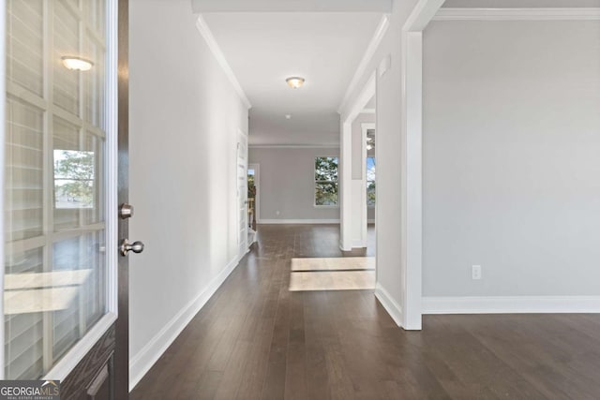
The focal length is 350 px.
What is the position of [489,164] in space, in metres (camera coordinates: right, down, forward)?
(1.63, -0.31, 3.00)

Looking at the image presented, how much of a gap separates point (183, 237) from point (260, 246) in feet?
13.2

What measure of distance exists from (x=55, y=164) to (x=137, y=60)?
4.45 ft

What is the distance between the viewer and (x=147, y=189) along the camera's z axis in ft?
6.70

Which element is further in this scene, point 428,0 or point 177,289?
point 177,289

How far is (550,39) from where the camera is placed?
9.88 ft

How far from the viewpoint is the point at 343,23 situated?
3172 mm

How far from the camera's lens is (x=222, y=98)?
4.07 m

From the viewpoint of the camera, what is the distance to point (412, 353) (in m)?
2.22

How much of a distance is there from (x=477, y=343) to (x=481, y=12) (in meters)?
2.63

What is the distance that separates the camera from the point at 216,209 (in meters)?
3.80

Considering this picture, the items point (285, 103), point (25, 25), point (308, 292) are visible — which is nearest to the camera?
point (25, 25)

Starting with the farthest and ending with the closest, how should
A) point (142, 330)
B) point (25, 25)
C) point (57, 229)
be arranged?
point (142, 330) → point (57, 229) → point (25, 25)

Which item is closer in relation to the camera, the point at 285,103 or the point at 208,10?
the point at 208,10

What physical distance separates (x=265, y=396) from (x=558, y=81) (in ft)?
11.1

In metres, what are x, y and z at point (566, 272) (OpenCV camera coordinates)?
(2.31, 0.63, 3.03)

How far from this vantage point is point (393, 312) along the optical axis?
9.46 feet

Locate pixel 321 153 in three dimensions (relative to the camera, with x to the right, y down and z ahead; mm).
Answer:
(700, -1555, 11594)

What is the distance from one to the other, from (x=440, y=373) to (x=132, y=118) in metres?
2.21

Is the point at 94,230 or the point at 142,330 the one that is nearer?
the point at 94,230

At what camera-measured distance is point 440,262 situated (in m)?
2.99

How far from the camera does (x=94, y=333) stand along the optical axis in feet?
2.89

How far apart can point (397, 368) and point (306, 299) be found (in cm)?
144
